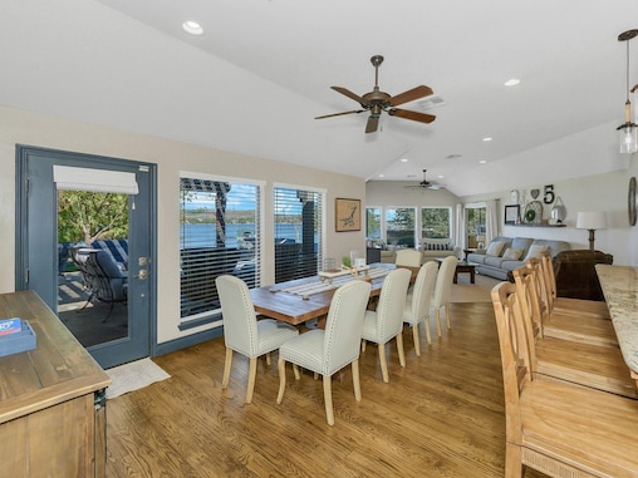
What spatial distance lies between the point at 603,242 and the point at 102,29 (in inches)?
304

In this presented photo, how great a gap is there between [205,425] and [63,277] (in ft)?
6.20

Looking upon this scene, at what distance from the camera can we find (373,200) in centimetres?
993

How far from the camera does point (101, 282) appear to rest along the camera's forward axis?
3.15 metres

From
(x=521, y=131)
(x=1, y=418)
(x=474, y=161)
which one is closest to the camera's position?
(x=1, y=418)

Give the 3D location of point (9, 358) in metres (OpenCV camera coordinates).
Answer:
(-1.13, 0.44, 1.23)

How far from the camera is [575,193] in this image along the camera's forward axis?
233 inches

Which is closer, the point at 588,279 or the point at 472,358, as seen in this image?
the point at 472,358

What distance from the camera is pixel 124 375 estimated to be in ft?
9.69

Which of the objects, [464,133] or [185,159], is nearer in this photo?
[185,159]

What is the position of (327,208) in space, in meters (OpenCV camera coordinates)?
(0.17, -0.53, 5.48)

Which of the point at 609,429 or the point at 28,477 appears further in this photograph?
the point at 609,429

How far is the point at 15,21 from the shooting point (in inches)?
83.3

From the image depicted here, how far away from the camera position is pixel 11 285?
2636 millimetres

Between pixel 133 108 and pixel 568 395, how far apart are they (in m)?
3.79

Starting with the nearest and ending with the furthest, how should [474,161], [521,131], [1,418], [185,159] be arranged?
[1,418]
[185,159]
[521,131]
[474,161]

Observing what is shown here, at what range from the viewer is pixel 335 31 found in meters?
2.23

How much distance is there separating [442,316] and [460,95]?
2972mm

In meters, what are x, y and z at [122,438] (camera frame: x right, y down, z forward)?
(-1.27, 1.31, 2.12)

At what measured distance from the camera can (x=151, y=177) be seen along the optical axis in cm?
335

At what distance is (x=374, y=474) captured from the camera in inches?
67.2

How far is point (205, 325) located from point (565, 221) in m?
7.18

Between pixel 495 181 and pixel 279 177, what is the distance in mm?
6206
